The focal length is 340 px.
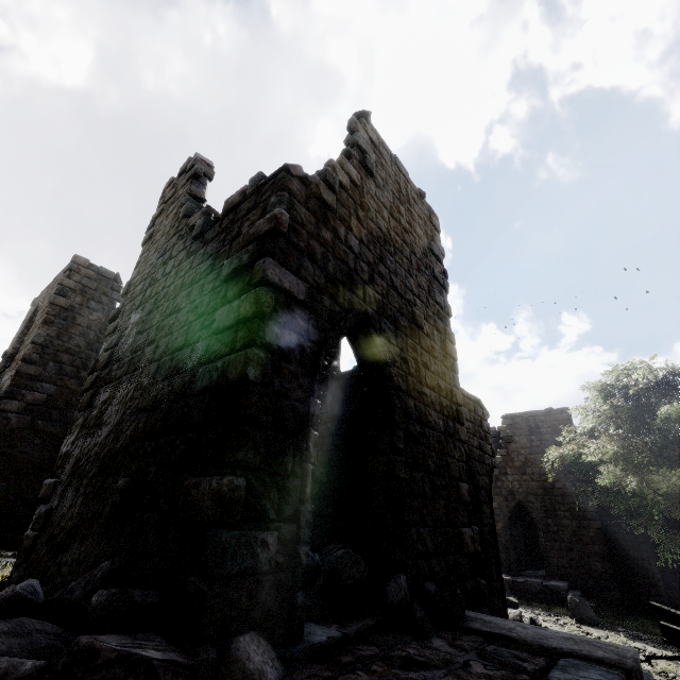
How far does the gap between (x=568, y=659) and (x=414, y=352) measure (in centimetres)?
464

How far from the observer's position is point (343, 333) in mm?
5102

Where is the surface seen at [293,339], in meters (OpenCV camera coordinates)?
(-0.57, -0.01, 4.18)

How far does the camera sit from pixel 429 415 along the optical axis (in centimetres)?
664

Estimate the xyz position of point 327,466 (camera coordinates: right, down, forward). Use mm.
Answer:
(-339, 3518, 9422)

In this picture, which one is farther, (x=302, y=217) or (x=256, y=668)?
(x=302, y=217)

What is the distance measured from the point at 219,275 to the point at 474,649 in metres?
5.43

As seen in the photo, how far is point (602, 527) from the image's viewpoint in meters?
20.2

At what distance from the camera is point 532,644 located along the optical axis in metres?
3.63

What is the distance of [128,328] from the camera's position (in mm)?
7008

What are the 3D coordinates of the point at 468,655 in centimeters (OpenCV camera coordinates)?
(125, 309, 333)

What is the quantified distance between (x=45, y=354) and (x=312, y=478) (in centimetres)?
1375

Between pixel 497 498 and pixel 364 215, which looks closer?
pixel 364 215

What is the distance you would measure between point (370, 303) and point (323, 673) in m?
4.66

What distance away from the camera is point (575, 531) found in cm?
1992

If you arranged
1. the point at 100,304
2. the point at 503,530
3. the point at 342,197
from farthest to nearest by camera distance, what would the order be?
the point at 503,530
the point at 100,304
the point at 342,197

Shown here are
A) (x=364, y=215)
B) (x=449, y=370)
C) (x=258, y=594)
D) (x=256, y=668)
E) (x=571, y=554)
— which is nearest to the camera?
(x=256, y=668)

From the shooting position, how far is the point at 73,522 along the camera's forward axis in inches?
194

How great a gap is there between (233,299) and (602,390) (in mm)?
20294

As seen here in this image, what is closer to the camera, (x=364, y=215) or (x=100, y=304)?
(x=364, y=215)

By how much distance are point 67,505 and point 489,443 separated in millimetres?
12180

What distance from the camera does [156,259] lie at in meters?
7.73

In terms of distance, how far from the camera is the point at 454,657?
3.26 m
